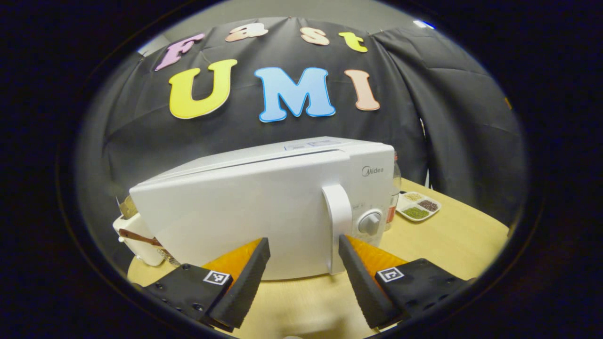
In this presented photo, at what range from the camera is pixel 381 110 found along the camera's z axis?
0.722 m

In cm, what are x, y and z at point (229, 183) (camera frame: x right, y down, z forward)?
(-7.5, 1.4, 14.4)

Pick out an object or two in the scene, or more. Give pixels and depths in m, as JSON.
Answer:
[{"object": "handle", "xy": [338, 226], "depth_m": 0.138}]

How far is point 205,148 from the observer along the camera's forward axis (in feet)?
1.693

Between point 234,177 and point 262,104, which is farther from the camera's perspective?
point 262,104

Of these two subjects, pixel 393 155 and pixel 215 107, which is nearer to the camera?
pixel 393 155

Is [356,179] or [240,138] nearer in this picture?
[356,179]

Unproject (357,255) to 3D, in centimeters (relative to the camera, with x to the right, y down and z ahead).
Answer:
(4.5, 7.7, 9.7)

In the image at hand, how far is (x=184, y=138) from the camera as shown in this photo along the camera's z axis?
1.550 ft

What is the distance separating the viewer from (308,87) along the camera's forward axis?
604mm

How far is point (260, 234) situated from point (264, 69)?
2.415 ft

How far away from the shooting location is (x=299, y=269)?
0.199 m

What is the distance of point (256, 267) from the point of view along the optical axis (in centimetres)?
9.3

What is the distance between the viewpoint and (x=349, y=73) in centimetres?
64.1

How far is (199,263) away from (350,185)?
29.2 cm

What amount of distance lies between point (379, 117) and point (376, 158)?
73.7 centimetres

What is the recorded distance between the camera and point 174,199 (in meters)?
0.139

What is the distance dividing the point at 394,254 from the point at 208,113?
2.670 ft
